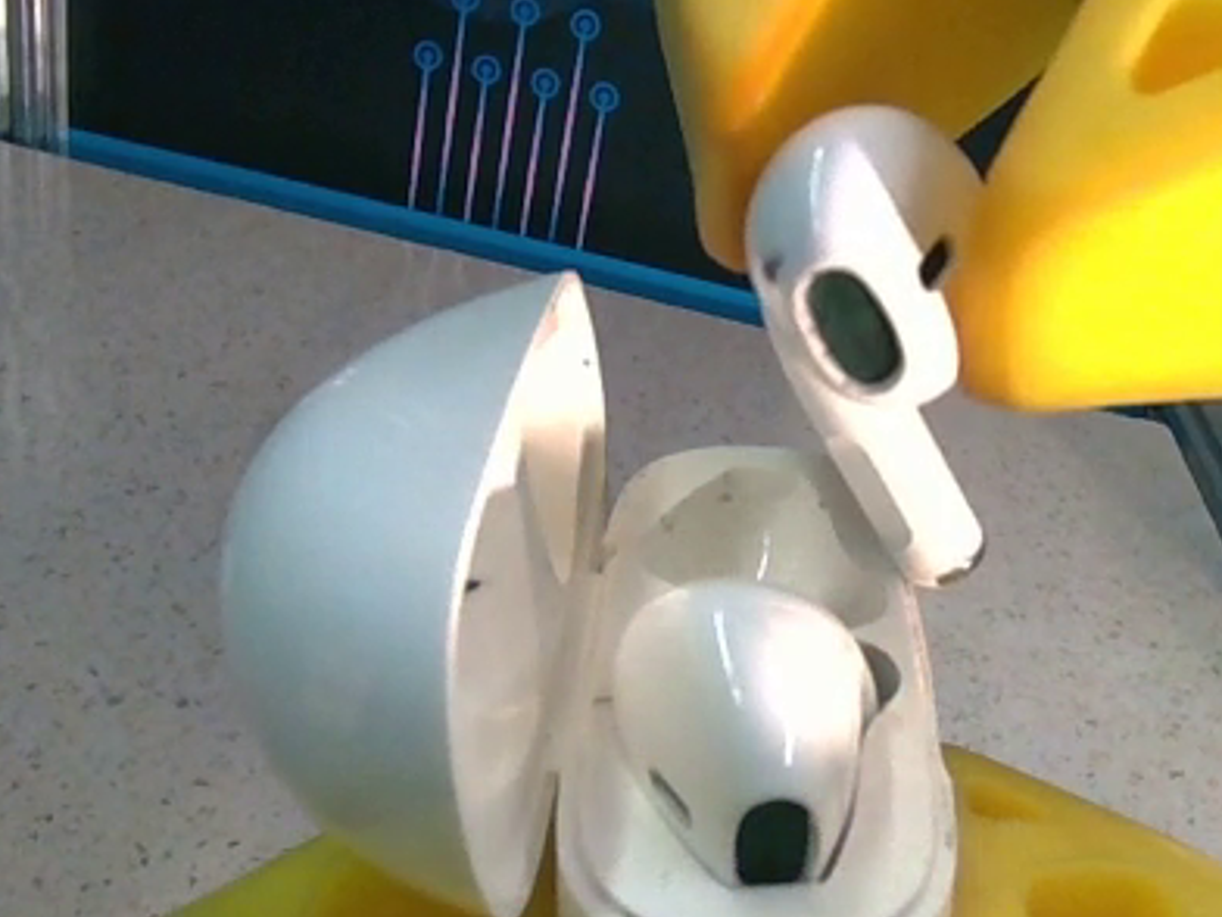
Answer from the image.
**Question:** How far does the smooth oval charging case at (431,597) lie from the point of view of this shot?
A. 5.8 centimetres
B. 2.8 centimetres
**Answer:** A

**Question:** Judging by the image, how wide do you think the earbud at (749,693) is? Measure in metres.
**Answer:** 0.013 metres

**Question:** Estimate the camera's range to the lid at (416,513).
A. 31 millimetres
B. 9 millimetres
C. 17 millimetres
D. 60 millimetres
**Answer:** D

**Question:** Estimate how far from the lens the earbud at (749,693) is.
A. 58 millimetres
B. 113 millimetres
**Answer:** A

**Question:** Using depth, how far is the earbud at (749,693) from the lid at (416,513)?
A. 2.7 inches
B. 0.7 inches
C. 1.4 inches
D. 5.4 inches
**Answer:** B

